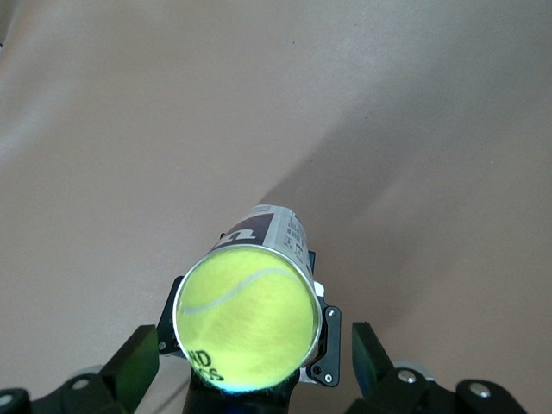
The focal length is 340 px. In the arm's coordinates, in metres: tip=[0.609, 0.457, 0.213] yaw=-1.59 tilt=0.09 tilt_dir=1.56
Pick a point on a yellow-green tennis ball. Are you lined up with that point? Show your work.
Yellow-green tennis ball: at (246, 319)
Spot straight below the gripper: (256, 329)
Offset right in the picture: about -0.003 m
Offset up in the picture: about 0.008 m
Picture right, in the arm's axes = (cos(yaw), sin(yaw)) = (cos(-1.59), sin(-1.59)) = (-0.019, -1.000)
Picture up, in the arm's axes = (-sin(yaw), cos(yaw)) = (1.000, -0.019)
Move = offset right * picture right + offset up * picture up = -0.003 * (-0.019, -1.000) + 0.008 * (1.000, -0.019) = (0.008, 0.003) m
New position = tip + move = (0.609, 0.457) + (0.008, 0.003) = (0.617, 0.460) m
Length of the move = sqrt(0.008^2 + 0.003^2) = 0.009 m
Lined up (within 0.02 m)? 0.009 < 0.02, so yes
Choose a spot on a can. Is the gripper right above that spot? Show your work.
Can: at (271, 237)
Spot straight below the gripper: (256, 329)
Offset right in the picture: about 0.005 m
Offset up in the picture: about 0.040 m
Picture right, in the arm's axes = (cos(yaw), sin(yaw)) = (cos(-1.59), sin(-1.59)) = (-0.019, -1.000)
Picture up, in the arm's axes = (-sin(yaw), cos(yaw)) = (1.000, -0.019)
Move = offset right * picture right + offset up * picture up = 0.005 * (-0.019, -1.000) + 0.040 * (1.000, -0.019) = (0.040, -0.006) m
New position = tip + move = (0.609, 0.457) + (0.040, -0.006) = (0.649, 0.451) m
Length of the move = sqrt(0.040^2 + (-0.006)^2) = 0.040 m
Lined up (within 0.02 m)? 0.040 >= 0.02, so no
